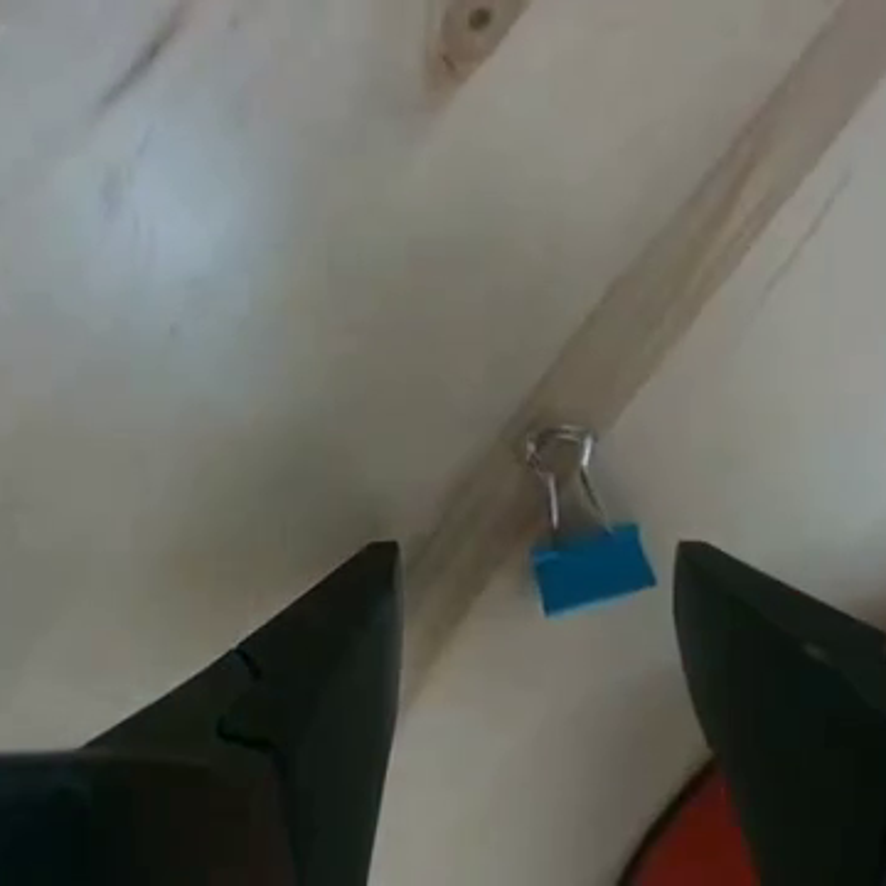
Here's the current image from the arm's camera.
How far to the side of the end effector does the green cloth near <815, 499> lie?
I don't see any green cloth in this image.
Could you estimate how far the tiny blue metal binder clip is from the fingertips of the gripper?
roughly 0.6 centimetres
